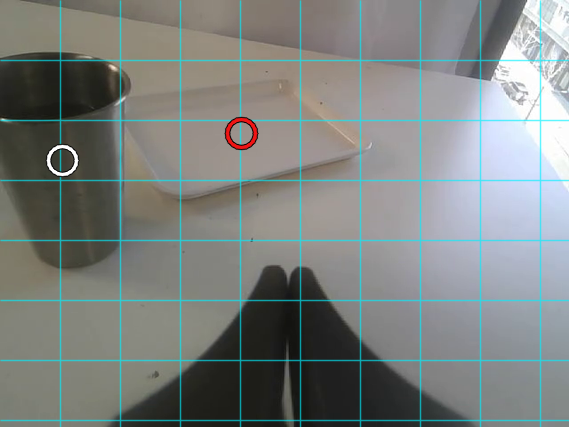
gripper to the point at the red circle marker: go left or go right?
left
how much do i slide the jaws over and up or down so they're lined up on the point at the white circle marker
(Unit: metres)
left 0.121, then up 0.006
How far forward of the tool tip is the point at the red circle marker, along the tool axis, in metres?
0.370
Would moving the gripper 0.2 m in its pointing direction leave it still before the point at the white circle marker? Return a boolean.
false
